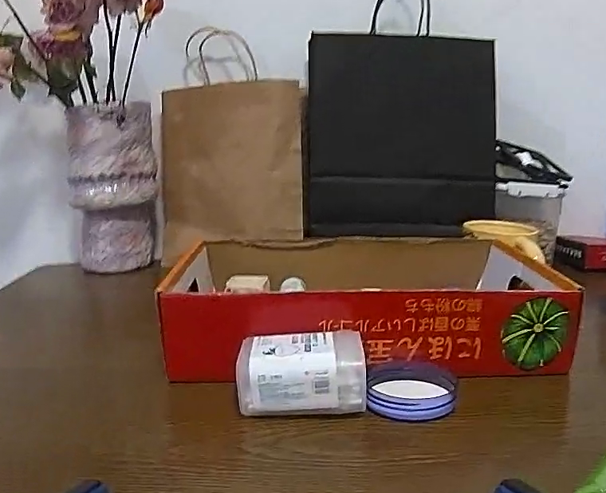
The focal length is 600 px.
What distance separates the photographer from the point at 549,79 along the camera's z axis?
86.6 cm

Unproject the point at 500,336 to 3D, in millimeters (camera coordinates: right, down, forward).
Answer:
(151, 66, 434)

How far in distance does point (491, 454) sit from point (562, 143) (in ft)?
2.288

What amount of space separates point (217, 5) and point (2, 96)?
1.249 ft

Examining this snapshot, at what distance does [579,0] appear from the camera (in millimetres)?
837

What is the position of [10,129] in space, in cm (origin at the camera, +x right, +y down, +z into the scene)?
(-47.8, -20.8, 89.1)

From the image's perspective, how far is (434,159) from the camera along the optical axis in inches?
30.76

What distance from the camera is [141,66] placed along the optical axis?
34.33 inches

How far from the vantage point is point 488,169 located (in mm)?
780

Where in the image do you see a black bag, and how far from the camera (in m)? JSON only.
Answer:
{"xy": [403, 134], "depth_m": 0.779}

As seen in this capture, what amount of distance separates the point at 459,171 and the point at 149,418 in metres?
0.553

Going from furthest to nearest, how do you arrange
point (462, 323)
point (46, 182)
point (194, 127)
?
1. point (46, 182)
2. point (194, 127)
3. point (462, 323)

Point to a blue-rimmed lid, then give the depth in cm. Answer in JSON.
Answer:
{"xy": [412, 393], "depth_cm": 38.3}

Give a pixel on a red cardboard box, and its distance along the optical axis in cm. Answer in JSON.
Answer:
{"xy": [371, 333], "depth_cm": 43.1}

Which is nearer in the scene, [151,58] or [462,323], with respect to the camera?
[462,323]

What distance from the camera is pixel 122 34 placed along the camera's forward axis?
860 mm

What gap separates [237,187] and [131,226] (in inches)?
6.24

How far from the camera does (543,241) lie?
2.651ft

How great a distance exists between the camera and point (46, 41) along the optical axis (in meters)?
0.667

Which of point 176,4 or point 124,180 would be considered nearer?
point 124,180

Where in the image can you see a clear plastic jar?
[299,375]

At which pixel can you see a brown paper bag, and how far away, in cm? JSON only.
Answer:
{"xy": [231, 166], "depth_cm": 83.3}
